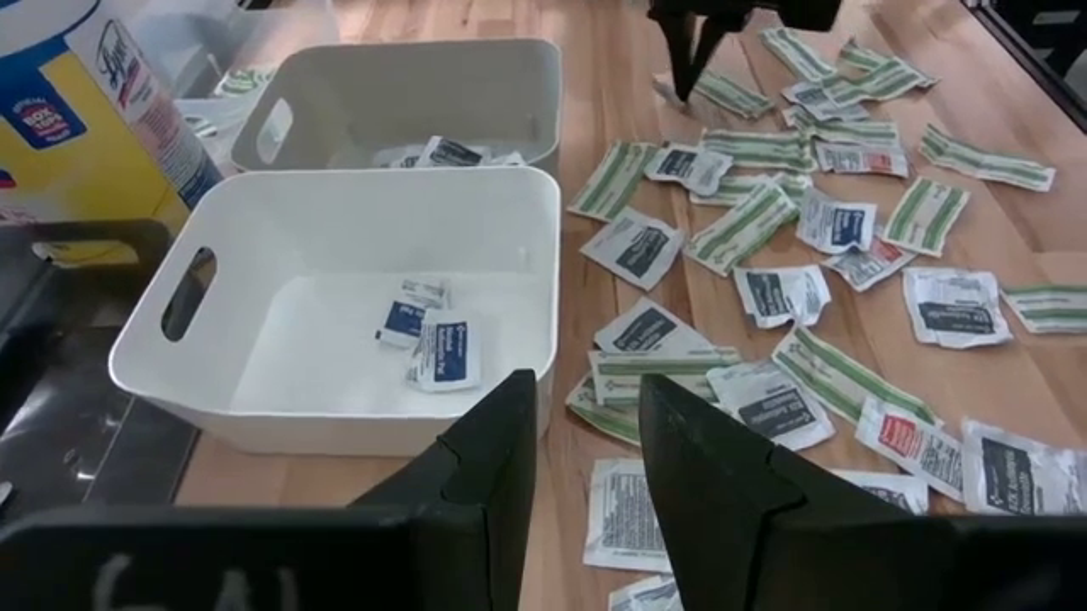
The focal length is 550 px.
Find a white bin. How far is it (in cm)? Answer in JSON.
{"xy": [277, 374], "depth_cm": 31.6}
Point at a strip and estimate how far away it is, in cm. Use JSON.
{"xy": [1002, 168], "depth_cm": 38.9}
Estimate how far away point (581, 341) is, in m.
0.32
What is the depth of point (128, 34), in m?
0.28
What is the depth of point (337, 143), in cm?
43.2
